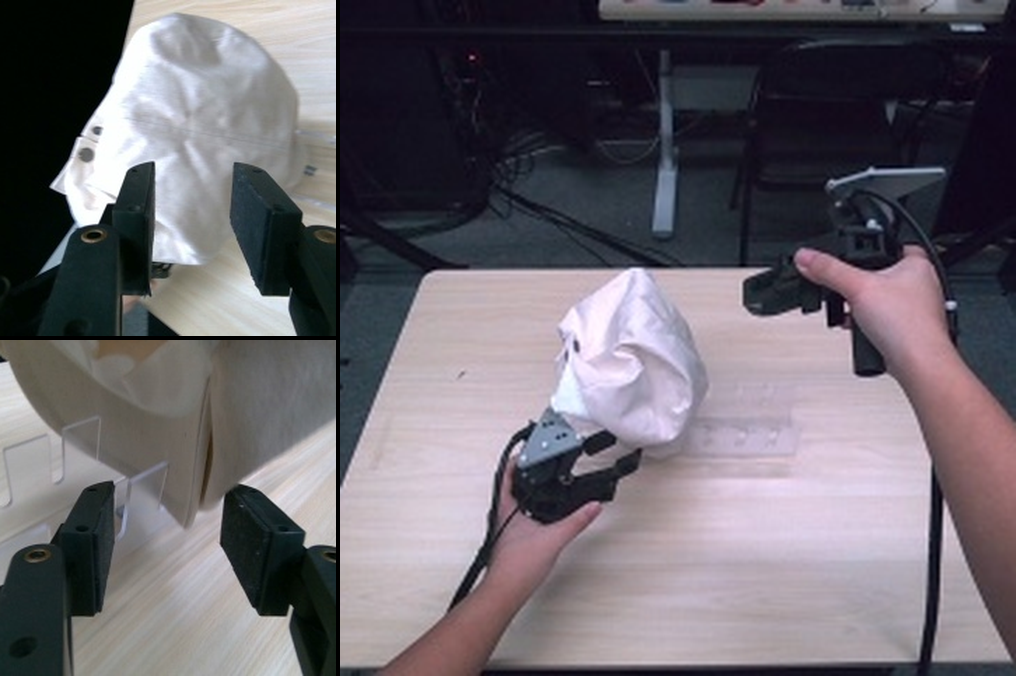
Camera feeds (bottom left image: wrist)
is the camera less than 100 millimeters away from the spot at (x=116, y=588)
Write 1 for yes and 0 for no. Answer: 0
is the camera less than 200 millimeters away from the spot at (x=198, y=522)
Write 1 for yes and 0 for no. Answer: 0
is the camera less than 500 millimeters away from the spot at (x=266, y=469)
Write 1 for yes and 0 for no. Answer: 1
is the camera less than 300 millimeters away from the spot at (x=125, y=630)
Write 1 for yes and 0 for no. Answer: 1
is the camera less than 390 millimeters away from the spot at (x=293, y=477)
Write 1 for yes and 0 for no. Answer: 1
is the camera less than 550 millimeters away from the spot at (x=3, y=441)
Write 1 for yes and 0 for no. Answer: 1
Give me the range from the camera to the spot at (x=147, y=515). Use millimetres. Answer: 198
